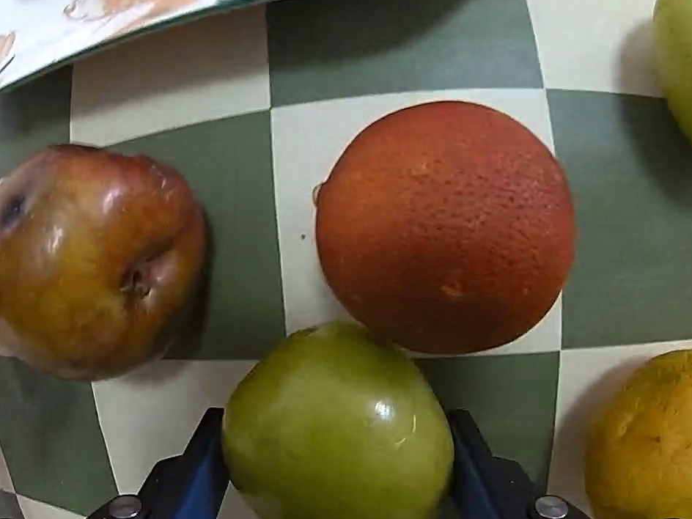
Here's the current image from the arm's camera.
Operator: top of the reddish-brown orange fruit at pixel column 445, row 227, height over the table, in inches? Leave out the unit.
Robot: 1.9
